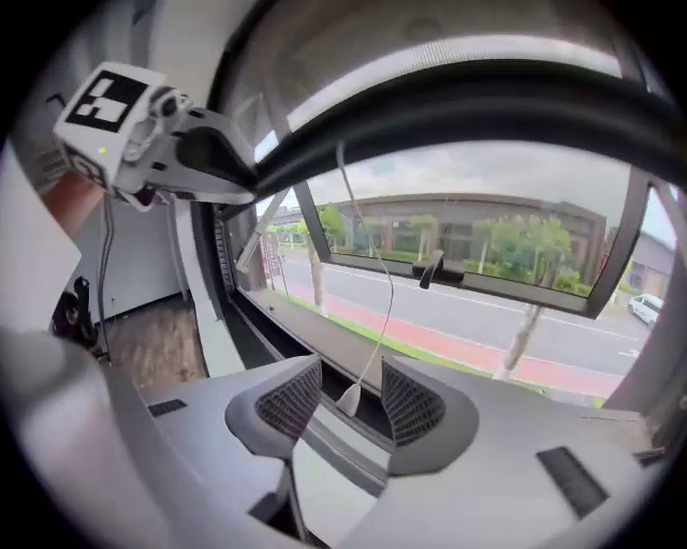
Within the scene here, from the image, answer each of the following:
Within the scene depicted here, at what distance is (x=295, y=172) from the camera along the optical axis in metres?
0.098

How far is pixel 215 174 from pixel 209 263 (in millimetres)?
334

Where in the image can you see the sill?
[321,332]

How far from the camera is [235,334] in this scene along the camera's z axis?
415 millimetres

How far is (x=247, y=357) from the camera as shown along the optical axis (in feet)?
1.472

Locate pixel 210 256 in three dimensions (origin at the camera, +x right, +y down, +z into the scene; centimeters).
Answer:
(-33.6, -4.9, 33.2)

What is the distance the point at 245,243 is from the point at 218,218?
0.378ft

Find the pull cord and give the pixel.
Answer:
(350,400)

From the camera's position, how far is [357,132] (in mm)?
61

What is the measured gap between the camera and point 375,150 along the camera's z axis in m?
0.066

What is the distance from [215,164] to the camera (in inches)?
3.89

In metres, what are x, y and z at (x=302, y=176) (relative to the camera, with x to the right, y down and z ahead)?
(-0.030, -0.069, 0.099)

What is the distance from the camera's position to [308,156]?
0.084 metres

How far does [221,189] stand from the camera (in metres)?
0.109

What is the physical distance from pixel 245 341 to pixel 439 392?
534mm
